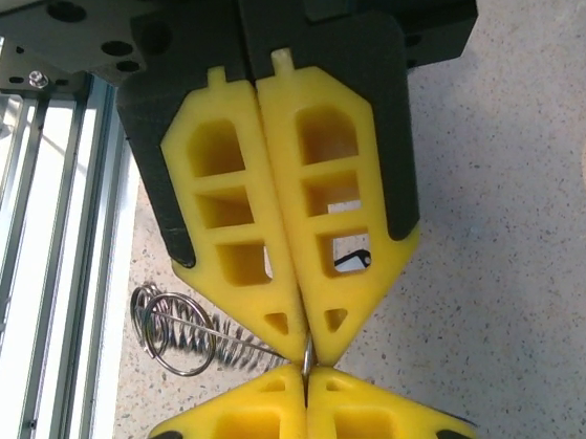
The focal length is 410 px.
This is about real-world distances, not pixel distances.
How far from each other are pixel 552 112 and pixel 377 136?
0.429 meters

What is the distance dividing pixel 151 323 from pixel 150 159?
236 millimetres

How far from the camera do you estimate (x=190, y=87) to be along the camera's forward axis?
77mm

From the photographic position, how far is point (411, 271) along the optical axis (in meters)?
0.328

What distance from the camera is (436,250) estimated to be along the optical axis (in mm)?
338

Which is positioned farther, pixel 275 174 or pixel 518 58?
pixel 518 58

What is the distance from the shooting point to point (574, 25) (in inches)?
18.30

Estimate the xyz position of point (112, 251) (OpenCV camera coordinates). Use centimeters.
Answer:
(-13.4, 2.4, 30.7)

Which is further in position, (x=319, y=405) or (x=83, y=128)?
(x=83, y=128)

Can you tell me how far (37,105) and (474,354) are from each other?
40.5 cm

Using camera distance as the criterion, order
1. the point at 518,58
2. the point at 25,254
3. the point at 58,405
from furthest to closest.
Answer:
1. the point at 518,58
2. the point at 25,254
3. the point at 58,405

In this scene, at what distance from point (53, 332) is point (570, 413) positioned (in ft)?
1.257

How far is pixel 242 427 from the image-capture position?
0.072 meters

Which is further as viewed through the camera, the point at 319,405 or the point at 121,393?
the point at 121,393

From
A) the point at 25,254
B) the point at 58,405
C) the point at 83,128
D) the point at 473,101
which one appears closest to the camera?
the point at 58,405

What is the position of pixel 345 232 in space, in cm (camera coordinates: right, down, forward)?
(1.0, 0.3, 8.1)

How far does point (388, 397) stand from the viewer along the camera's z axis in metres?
0.072

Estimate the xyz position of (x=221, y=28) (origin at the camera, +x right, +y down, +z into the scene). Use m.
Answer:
(-0.013, -0.035, 0.076)

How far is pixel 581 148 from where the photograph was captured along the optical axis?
15.68 inches

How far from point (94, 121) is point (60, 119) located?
27 mm

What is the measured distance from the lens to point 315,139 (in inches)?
3.25

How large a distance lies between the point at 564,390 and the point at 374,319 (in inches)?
6.23

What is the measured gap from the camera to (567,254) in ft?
1.154
